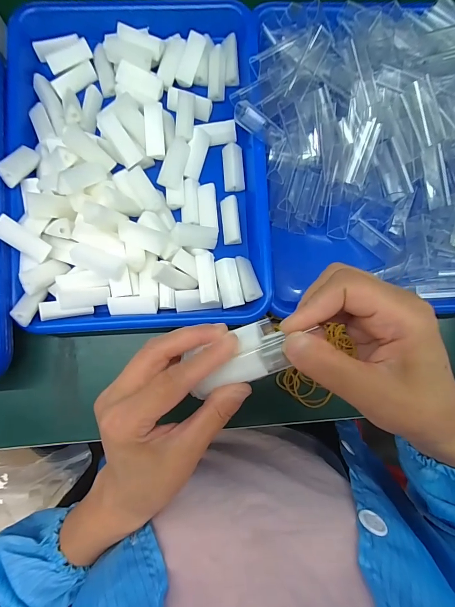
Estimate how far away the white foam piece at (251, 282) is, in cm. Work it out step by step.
Edge pixels: (240, 256), (254, 300)
True span ~ 4.5 cm
Span in the image = sqrt((254 - 240)**2 + (300 - 256)**2) = 46 px
Focal length ~ 330 px
Distance = focal length * true span / span in the image = 330 * 4.5 / 46 = 32.3 cm
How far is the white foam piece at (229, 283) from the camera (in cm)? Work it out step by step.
Edge pixels: (223, 258), (234, 307)
True span ~ 4.8 cm
Span in the image = sqrt((234 - 223)**2 + (307 - 258)**2) = 50 px
Distance = focal length * true span / span in the image = 330 * 4.8 / 50 = 31.7 cm
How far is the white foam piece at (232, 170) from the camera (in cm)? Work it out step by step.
Edge pixels: (231, 143), (235, 192)
True span ~ 5.1 cm
Span in the image = sqrt((235 - 231)**2 + (192 - 143)**2) = 49 px
Distance = focal length * true span / span in the image = 330 * 5.1 / 49 = 34.3 cm
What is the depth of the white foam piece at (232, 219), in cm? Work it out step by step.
Edge pixels: (228, 196), (232, 245)
True span ~ 5.0 cm
Span in the image = sqrt((232 - 228)**2 + (245 - 196)**2) = 49 px
Distance = focal length * true span / span in the image = 330 * 5.0 / 49 = 33.7 cm
